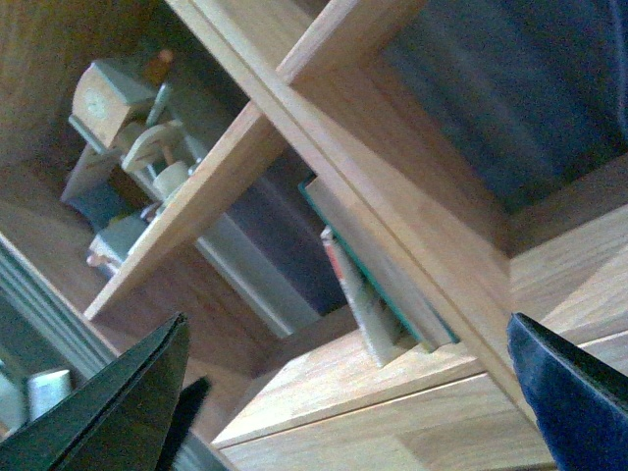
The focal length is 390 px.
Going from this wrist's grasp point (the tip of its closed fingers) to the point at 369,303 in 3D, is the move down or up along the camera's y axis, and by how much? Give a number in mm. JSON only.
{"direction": "down", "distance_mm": 58}

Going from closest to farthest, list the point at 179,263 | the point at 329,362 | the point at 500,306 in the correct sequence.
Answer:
the point at 500,306
the point at 329,362
the point at 179,263

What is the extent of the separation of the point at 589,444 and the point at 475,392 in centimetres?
38.0

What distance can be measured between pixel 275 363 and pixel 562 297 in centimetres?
63.1

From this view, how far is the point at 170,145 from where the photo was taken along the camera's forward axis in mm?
553

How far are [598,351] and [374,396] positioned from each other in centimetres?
25.0

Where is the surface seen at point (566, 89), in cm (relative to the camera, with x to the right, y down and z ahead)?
(39.5, -23.5, 60.4)

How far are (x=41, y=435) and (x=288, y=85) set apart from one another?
32.8 cm

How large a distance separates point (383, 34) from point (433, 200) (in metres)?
0.217

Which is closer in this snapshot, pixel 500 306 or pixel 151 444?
pixel 151 444

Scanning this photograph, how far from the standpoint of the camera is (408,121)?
0.517 metres

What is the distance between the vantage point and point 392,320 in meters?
0.534

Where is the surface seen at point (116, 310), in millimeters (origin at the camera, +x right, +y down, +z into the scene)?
(-387, 139, 760)

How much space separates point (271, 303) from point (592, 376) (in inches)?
41.57

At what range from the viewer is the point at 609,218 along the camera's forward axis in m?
0.423

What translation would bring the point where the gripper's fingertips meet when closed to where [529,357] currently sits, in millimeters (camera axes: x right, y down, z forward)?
(43, 5, -9)

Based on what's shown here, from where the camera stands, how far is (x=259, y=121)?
37.2cm

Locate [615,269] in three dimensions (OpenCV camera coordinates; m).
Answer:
(0.277, 0.027, 0.355)

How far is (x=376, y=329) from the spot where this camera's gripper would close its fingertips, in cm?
42.7

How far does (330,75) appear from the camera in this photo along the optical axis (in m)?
0.415

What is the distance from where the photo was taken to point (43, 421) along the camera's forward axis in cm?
6.3

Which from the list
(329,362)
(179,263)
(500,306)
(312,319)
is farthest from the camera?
(312,319)

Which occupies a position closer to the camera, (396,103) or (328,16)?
(328,16)

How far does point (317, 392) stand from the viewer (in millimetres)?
601

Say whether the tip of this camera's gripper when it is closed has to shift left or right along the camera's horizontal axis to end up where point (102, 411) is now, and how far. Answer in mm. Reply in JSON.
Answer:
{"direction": "left", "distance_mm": 44}

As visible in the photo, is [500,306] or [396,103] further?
[396,103]

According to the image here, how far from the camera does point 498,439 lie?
43.1 cm
